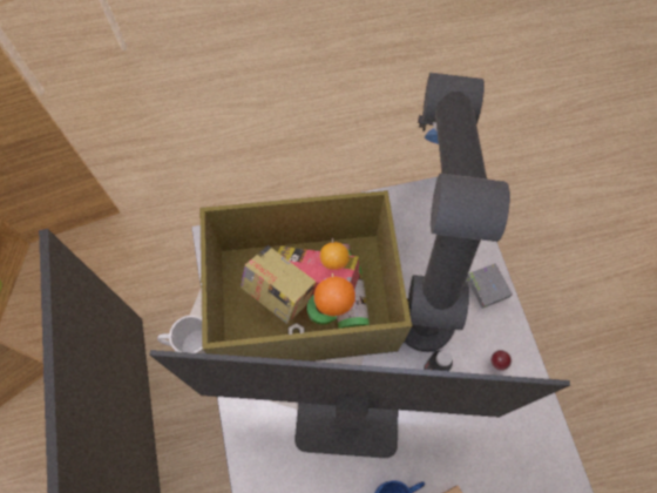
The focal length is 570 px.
Question: I'm wondering how far the monitor near (353,396) is from the bottle near (439,362).
Answer: about 0.25 m

Question: i need the depth for the bottle near (439,362)
Answer: about 1.17 m

Question: The monitor near (353,396) closer than 2 m to the lens?
Answer: yes

Question: The box near (277,284) is how far from the camera?
Answer: about 1.13 m

